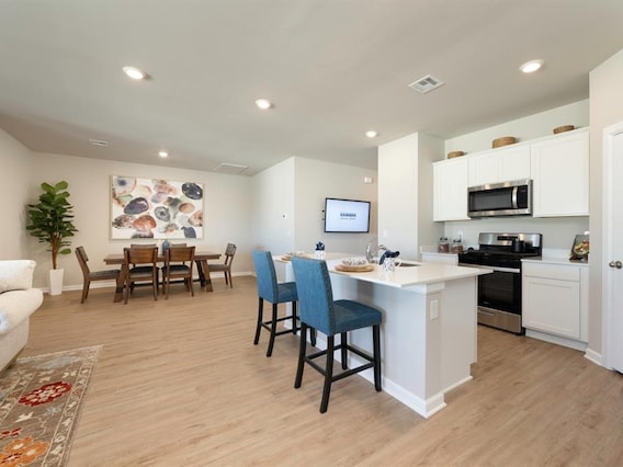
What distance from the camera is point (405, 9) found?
1823 millimetres

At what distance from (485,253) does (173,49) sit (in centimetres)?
383

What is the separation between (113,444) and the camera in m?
1.64

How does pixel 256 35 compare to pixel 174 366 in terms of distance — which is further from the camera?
pixel 174 366

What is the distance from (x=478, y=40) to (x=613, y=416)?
8.91 feet

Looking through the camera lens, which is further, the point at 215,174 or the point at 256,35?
the point at 215,174

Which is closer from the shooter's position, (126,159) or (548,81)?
(548,81)

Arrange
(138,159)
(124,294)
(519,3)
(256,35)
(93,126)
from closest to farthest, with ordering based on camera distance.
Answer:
(519,3) → (256,35) → (93,126) → (124,294) → (138,159)

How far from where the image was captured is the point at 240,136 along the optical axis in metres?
4.42

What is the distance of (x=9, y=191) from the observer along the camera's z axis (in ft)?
14.8

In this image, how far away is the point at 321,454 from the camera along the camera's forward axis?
1507mm

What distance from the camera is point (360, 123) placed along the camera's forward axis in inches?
149

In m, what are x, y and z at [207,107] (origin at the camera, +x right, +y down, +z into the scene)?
(-1.21, -1.48, 3.42)

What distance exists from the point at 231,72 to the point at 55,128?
3.26 m

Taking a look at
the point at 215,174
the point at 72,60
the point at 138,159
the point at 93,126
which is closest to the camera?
the point at 72,60

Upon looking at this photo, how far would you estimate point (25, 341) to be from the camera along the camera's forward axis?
8.89 ft

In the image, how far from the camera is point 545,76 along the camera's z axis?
99.9 inches

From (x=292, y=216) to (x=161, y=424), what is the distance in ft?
13.4

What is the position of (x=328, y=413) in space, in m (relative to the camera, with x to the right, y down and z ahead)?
(0.11, 1.17, 1.85)

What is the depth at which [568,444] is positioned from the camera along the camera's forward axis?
151cm

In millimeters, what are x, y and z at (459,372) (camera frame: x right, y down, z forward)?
(1125, 1054, 2120)

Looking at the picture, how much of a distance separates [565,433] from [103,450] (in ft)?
8.48

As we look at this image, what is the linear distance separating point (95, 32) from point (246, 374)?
2.82 metres
